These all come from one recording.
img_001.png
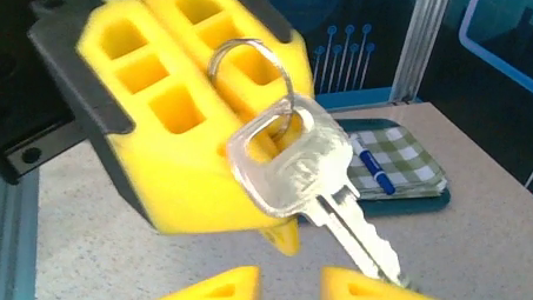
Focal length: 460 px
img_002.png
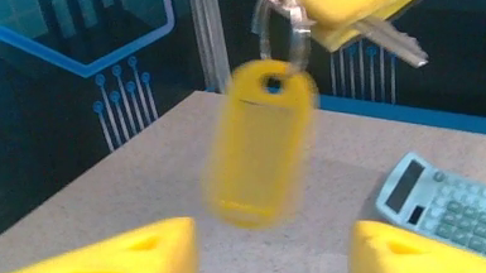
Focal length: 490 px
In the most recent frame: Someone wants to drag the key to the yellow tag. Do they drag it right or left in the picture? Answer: left
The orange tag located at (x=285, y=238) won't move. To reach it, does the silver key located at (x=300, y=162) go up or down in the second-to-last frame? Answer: down
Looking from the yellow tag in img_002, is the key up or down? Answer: up
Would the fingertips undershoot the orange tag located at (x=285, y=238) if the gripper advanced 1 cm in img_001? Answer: Yes
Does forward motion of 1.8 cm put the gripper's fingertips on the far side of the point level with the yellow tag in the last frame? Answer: No
